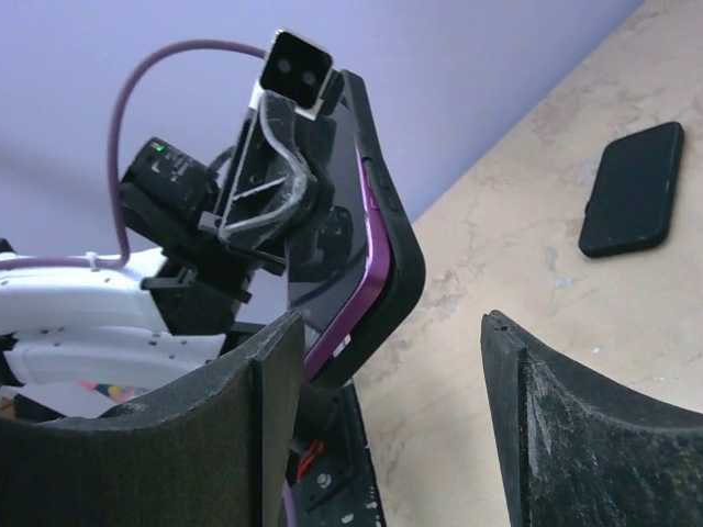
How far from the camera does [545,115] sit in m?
0.634

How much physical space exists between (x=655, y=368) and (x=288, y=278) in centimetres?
25.5

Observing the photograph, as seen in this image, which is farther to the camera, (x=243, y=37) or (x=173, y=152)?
(x=243, y=37)

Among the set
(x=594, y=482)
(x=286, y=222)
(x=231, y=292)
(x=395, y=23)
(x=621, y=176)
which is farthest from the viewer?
(x=395, y=23)

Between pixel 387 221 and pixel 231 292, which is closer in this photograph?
pixel 387 221

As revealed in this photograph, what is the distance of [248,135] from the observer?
294 millimetres

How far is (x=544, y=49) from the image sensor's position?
0.679 m

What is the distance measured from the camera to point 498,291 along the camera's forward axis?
476 millimetres

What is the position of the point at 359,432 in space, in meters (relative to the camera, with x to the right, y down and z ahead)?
(0.009, 0.176, 0.497)

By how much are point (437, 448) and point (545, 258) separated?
0.680 ft

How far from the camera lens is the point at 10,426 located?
0.142ft

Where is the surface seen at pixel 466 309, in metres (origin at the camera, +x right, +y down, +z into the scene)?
(0.123, 0.049, 0.498)

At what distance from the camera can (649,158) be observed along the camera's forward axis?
41.4 centimetres

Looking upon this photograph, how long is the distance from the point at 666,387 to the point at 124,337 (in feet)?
1.460

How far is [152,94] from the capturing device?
65.3 cm

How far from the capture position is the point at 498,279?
1.601 ft

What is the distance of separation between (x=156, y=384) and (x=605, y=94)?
23.49 inches
